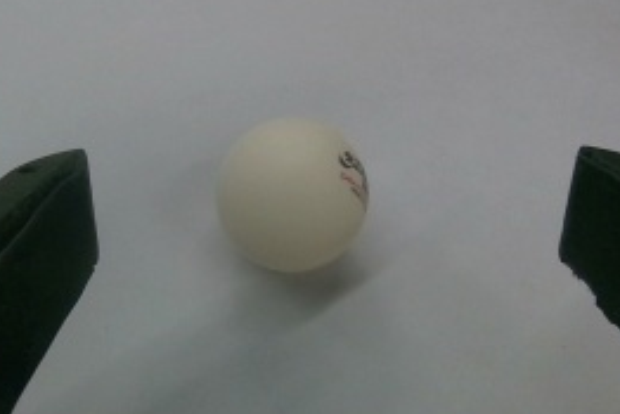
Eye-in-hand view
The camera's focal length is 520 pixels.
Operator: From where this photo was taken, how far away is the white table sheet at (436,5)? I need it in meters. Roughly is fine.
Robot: 0.25 m
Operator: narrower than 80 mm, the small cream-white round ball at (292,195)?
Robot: yes
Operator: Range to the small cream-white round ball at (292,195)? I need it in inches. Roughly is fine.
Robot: 5 in
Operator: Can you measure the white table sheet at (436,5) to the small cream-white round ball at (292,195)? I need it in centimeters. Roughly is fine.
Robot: 16 cm
